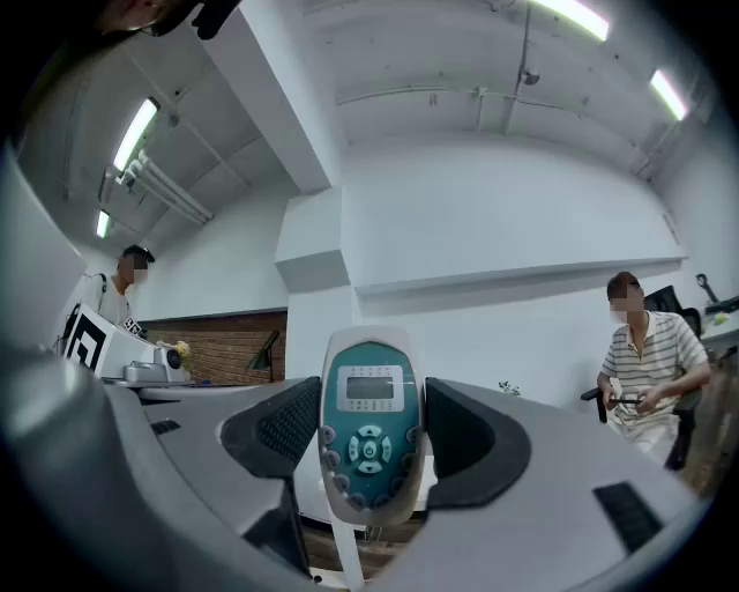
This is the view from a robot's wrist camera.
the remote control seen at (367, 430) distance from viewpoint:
72 mm
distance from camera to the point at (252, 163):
1550 mm
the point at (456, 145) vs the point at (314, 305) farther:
the point at (456, 145)
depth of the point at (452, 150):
1178 mm
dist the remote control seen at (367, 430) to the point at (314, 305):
940 mm
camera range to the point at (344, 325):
880 mm
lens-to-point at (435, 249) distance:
927 mm
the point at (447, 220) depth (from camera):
968 mm
